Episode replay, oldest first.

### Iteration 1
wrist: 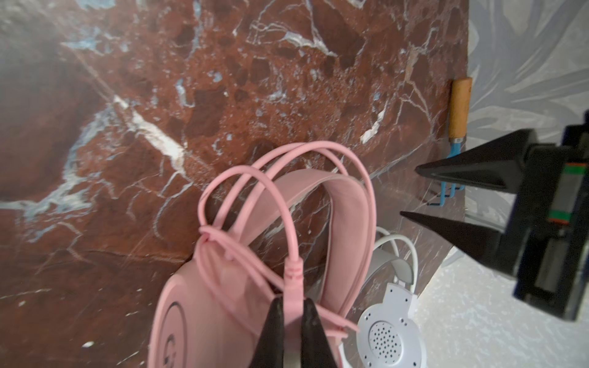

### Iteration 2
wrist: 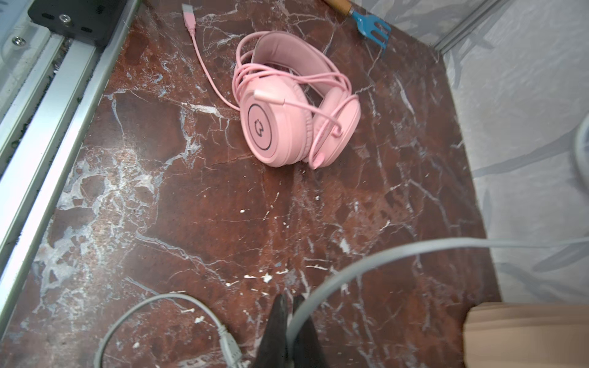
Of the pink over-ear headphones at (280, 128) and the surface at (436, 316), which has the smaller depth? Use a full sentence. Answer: In the comparison between the pink over-ear headphones at (280, 128) and the surface at (436, 316), the closer to the camera is the pink over-ear headphones at (280, 128).
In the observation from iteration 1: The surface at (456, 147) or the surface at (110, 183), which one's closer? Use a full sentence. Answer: Of the surface at (110, 183) and the surface at (456, 147), the camera is closer to the surface at (110, 183).
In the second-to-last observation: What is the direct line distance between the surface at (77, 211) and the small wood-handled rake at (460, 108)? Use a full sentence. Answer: distance from the surface at (77, 211) to the small wood-handled rake at (460, 108) is roughly 43.7 cm
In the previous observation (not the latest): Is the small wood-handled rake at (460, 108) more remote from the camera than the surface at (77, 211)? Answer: Yes.
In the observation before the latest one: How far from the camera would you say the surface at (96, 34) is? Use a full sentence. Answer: The distance between the lens and the surface at (96, 34) is 10.5 cm.
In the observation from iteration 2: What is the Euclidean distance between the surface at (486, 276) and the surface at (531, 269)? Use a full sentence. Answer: As the crow flies, the surface at (486, 276) to the surface at (531, 269) is 8.9 cm.
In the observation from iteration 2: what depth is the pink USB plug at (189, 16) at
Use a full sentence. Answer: The z-distance from the camera to the pink USB plug at (189, 16) is 31.1 cm.
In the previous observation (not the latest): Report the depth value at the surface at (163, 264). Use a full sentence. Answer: From the lens, the surface at (163, 264) is about 15.6 cm away.
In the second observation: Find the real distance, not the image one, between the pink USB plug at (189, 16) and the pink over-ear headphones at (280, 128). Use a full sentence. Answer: The direct distance between the pink USB plug at (189, 16) and the pink over-ear headphones at (280, 128) works out to 24.7 cm.
